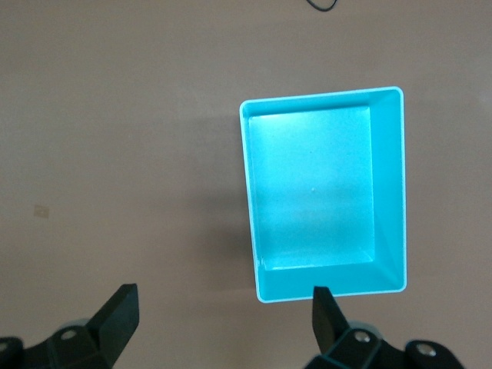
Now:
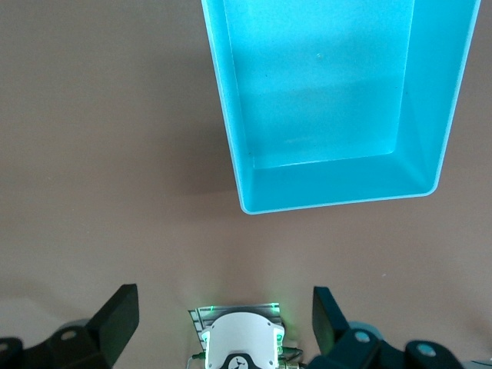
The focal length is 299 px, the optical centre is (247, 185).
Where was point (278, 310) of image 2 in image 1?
out of view
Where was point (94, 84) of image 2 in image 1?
[156, 201]
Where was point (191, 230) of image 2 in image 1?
[207, 326]
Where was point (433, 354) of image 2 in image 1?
on the gripper
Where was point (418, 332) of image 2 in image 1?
out of view
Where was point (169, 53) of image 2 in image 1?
[212, 184]
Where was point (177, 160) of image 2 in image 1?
[206, 260]
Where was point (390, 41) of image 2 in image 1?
[360, 184]
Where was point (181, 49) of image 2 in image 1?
[221, 182]
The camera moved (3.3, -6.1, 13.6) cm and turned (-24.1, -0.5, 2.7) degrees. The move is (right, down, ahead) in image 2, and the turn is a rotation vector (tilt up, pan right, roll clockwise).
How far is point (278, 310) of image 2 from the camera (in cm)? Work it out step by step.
Match in image 1: out of view, so can't triangulate
Depth ~ 64.4 cm
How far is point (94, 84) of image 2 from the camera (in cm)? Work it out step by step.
Match in image 1: (156, 201)
Lens distortion: small
Corrected for the turn = (156, 201) rotated by (24.1, 0.5, -2.7) degrees = (151, 75)
Parallax in x = 151 - 94 = 57 px
Pixels from centre = 151 - 247 = -96 px
Depth = (focal length * move right - pixels from centre * move ahead) / parallax = (299 * 3.3 - (-96) * 13.6) / 57 = (986.7 - (-1305.6)) / 57 = 2292.3 / 57 = 40.2 cm
